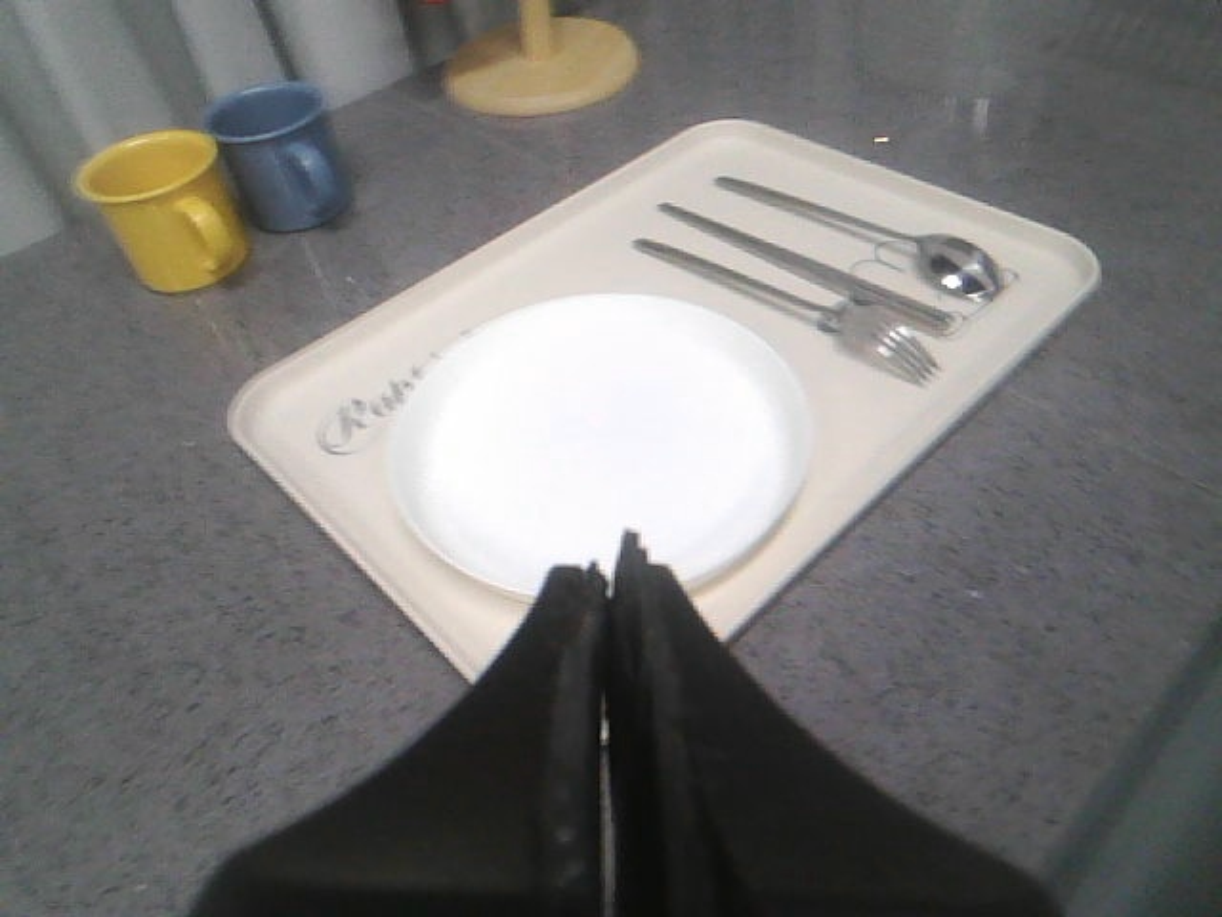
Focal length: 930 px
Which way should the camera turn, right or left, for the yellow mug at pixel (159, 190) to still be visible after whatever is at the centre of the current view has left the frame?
Left.
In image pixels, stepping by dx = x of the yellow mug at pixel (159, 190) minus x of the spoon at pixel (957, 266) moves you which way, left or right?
Left.
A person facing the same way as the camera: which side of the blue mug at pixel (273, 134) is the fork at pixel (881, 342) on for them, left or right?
Right.
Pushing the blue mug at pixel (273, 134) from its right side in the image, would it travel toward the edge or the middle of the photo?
The edge.
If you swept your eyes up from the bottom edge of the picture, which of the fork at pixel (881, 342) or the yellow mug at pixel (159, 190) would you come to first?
The fork.
